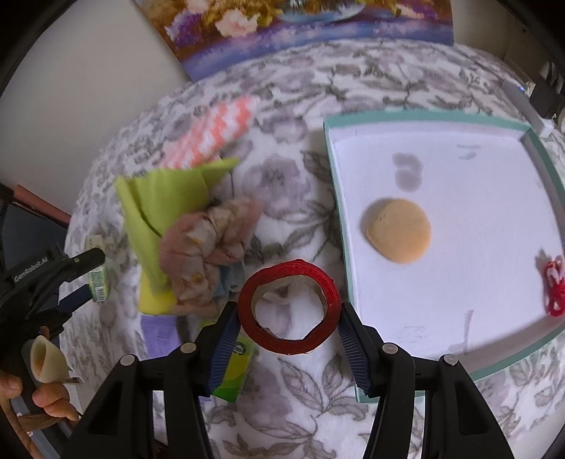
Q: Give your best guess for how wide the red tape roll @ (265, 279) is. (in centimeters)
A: 5.4 centimeters
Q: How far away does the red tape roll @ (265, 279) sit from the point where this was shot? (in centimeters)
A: 12.0 centimeters
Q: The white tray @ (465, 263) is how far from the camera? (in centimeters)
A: 13.0 centimeters
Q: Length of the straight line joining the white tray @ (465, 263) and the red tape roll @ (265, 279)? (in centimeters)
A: 15.6 centimeters
